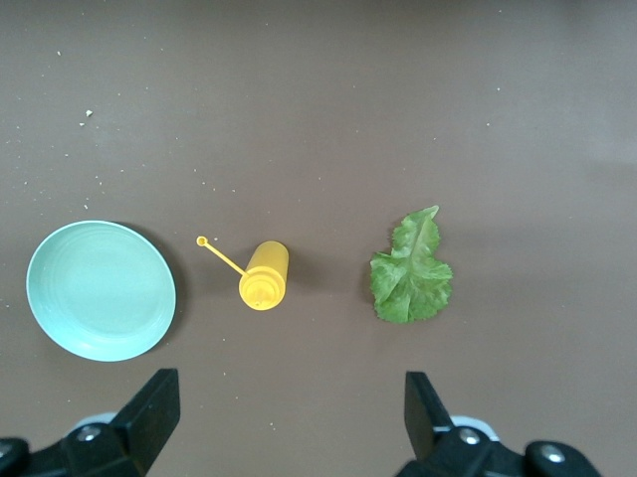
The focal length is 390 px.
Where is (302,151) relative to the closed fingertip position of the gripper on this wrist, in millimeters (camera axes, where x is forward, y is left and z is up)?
(343, 14, 176)

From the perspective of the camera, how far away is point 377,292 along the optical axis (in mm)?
521

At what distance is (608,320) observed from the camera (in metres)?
0.56

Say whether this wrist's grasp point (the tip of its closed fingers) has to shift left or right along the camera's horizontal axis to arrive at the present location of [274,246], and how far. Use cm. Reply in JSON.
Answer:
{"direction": "left", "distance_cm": 5.0}

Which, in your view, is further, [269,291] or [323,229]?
[323,229]

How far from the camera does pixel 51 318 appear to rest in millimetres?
528

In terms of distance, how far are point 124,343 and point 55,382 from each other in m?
0.14

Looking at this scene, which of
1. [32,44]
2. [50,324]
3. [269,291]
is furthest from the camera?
[50,324]

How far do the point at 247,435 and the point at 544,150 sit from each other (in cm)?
59.2

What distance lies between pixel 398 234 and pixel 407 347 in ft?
0.56

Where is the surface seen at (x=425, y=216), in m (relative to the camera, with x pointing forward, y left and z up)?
(0.518, -0.141, 0.032)

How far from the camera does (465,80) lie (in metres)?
0.49

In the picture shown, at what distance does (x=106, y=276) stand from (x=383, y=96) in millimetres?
446

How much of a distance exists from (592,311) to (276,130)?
519 millimetres

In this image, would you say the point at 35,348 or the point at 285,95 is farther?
the point at 35,348

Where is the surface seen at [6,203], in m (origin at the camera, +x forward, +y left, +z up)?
(0.516, 0.425, 0.050)

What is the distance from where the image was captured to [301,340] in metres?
0.56

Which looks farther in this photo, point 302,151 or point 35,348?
point 35,348

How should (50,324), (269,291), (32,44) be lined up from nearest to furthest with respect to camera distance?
1. (269,291)
2. (32,44)
3. (50,324)

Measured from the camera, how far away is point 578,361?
22.41 inches

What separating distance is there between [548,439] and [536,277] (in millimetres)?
267

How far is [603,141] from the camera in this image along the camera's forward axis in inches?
20.05

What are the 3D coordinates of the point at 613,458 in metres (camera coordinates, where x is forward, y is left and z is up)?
(0.602, -0.460, -0.344)

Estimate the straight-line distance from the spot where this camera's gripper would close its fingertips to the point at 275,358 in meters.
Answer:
0.42

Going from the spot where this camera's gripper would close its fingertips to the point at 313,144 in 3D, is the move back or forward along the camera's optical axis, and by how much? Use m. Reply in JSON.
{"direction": "forward", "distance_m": 0.341}

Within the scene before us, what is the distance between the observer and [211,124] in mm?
499

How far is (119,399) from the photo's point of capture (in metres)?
0.57
